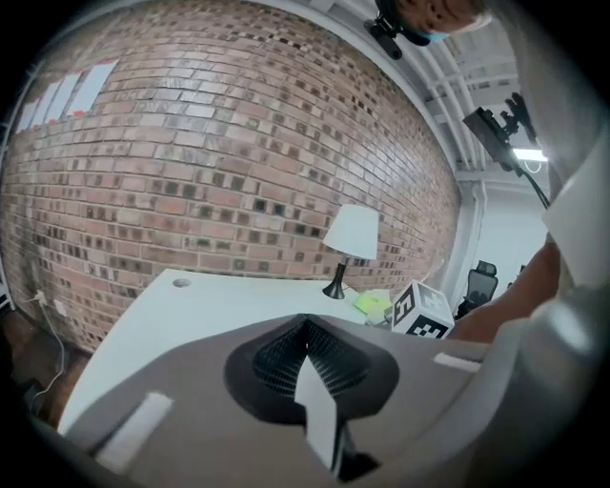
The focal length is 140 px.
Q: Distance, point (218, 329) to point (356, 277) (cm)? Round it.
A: approx 78 centimeters
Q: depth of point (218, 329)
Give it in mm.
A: I'd estimate 260 millimeters.
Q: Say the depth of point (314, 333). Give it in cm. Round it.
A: 9 centimeters from the camera.
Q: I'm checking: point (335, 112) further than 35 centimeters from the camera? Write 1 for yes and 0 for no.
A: 1
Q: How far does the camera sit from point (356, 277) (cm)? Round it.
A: Roughly 85 centimeters.
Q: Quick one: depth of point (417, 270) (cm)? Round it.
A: Approximately 130 centimeters.
